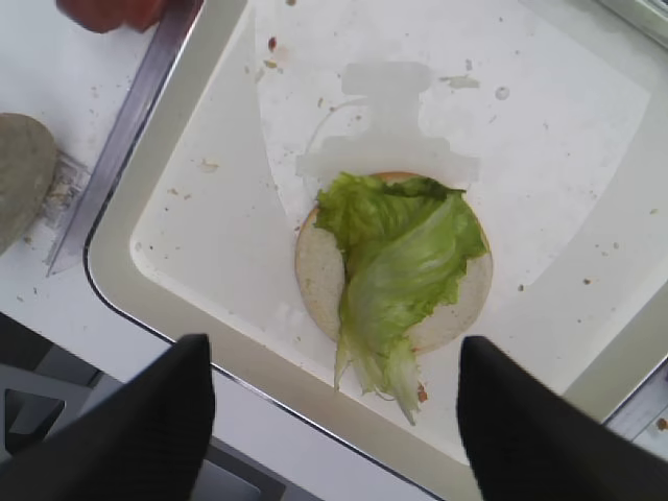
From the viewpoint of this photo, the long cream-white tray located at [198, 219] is 26cm away.
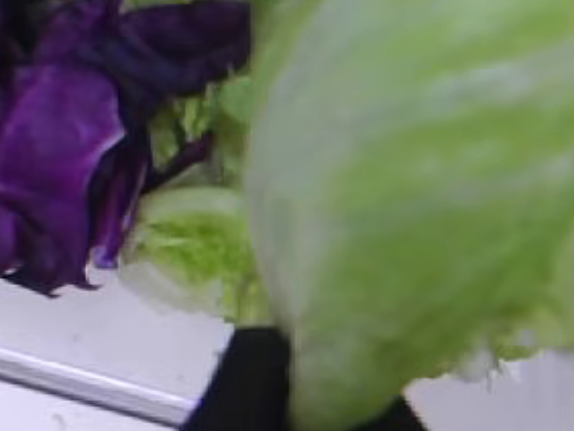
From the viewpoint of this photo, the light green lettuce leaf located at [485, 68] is 8cm away.
